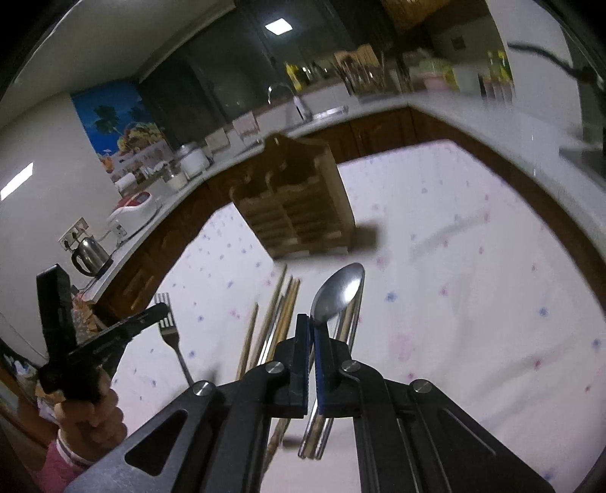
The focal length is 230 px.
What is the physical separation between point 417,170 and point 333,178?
0.257 meters

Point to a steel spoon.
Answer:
[341, 292]

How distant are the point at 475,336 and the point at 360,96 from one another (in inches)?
65.30

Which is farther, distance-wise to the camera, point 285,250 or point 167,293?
point 167,293

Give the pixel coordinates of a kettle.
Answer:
(89,254)

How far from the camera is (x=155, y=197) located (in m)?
1.622

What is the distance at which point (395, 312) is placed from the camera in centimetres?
22.9

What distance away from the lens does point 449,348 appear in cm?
17.3

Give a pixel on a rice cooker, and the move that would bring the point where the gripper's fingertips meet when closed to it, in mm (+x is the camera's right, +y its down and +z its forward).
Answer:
[132, 212], offset (-989, -305, 892)

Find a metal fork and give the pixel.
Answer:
(168, 322)

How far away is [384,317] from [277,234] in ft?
0.656

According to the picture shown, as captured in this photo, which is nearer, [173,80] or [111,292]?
[111,292]

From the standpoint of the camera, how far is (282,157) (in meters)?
0.323

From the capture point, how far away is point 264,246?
379mm

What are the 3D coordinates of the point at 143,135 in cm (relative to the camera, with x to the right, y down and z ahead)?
(-161.6, -121.5, 161.5)

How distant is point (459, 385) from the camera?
0.144m

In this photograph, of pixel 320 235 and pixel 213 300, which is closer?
pixel 320 235

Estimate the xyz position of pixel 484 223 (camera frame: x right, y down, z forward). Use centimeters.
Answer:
(24.1, -5.0, 25.0)

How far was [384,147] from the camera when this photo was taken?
1.178m

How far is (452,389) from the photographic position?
14.6 cm

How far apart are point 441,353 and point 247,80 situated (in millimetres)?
2250
